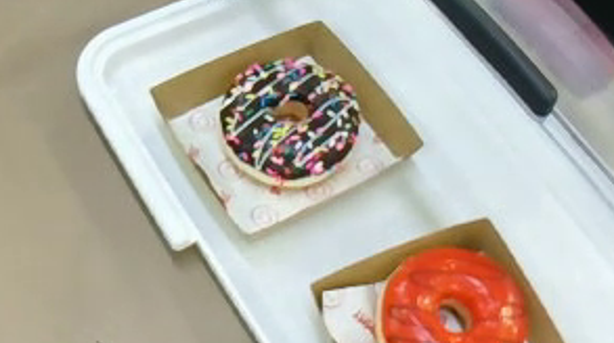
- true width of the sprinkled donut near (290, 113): 9.1 centimeters
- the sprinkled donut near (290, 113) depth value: 49.9 centimeters
